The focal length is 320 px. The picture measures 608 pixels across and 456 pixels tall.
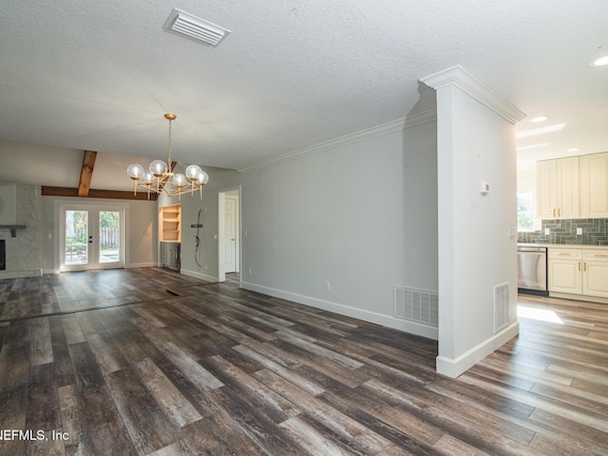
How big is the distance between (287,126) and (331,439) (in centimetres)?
328

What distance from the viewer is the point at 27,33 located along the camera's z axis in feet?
6.51

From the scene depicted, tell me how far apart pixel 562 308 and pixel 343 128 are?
4282 mm

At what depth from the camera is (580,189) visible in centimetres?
558

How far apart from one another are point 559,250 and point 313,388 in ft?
17.4

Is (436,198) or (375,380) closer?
(375,380)

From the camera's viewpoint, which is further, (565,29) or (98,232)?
(98,232)

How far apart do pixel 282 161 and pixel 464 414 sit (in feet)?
14.5

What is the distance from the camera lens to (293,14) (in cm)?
188

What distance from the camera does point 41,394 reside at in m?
2.31

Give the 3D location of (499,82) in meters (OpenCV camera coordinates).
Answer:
(1.69, -1.27, 2.83)

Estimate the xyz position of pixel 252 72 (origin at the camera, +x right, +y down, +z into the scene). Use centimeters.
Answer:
(-42, -127, 257)

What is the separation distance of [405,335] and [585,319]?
263 cm

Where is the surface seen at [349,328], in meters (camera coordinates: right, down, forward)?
(0.56, 1.23, 3.93)

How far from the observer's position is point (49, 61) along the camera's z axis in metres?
2.33

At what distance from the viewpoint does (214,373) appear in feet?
8.88

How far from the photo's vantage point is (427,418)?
209cm

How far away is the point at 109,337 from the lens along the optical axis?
11.6 ft

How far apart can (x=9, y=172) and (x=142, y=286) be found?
15.4ft

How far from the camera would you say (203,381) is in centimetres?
255

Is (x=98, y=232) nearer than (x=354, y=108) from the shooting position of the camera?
No

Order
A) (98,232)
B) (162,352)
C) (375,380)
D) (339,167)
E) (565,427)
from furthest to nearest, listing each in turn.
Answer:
(98,232) > (339,167) > (162,352) > (375,380) > (565,427)

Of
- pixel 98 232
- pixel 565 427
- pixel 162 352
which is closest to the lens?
pixel 565 427
